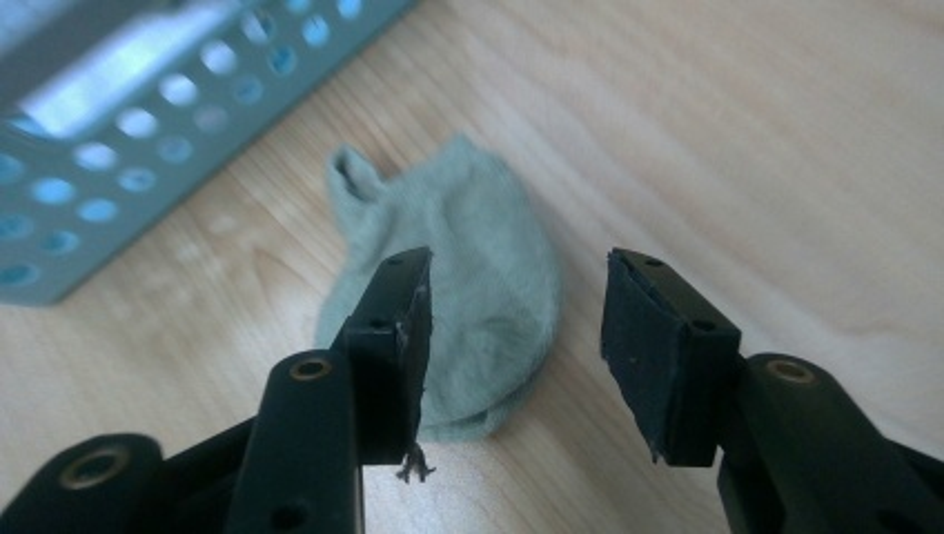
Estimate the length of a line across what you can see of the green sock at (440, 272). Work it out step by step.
Actual size ~ 8.7 cm
Edge pixels: (428, 441), (450, 140)
Size in pixels = sqrt((450 - 428)**2 + (441 - 140)**2) = 302 px
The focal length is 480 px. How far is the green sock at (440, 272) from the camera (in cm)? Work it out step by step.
Depth = focal length * actual size / size in pixels = 480 * 8.7 / 302 = 13.8 cm
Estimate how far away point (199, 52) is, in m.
0.135
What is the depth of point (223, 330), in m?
0.158
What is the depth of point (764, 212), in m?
0.152
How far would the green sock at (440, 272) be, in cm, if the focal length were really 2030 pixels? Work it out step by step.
Depth = focal length * actual size / size in pixels = 2030 * 8.7 / 302 = 58.5 cm
